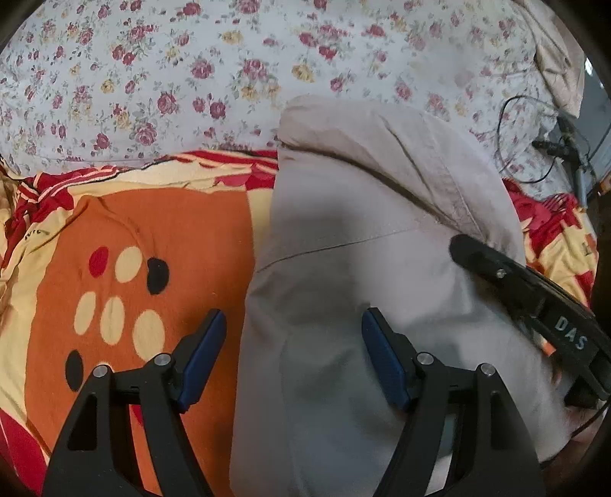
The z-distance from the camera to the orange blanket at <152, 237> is 18.8 centimetres.
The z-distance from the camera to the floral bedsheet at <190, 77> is 20.0 centimetres.
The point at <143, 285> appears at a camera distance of 15.9 centimetres.
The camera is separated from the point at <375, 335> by 9.2 centimetres.
